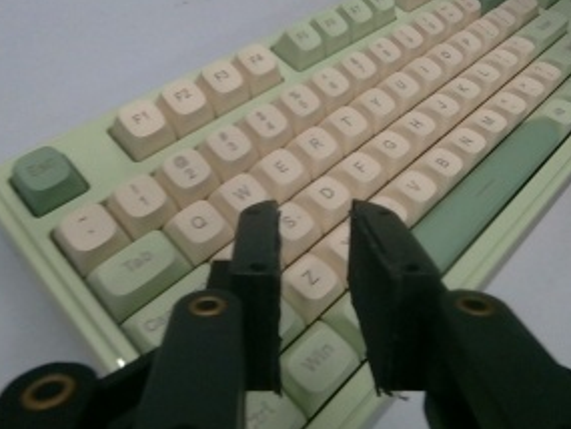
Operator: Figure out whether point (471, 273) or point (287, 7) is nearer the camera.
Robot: Point (471, 273)
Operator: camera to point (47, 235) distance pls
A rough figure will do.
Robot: 13 cm
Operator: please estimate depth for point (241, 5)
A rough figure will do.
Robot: 27 cm
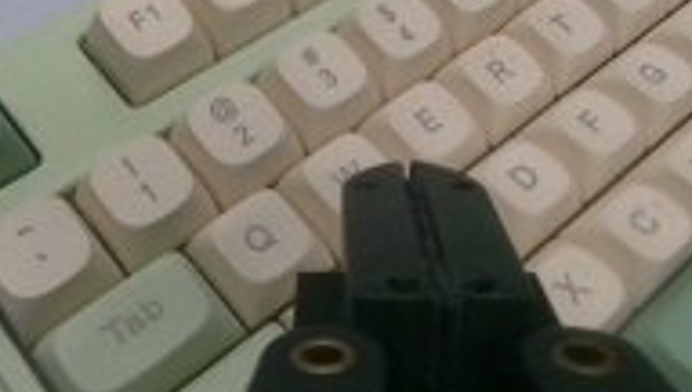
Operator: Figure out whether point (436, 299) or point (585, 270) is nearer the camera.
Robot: Point (436, 299)
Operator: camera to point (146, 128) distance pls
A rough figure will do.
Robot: 14 cm
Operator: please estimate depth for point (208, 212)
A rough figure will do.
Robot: 13 cm
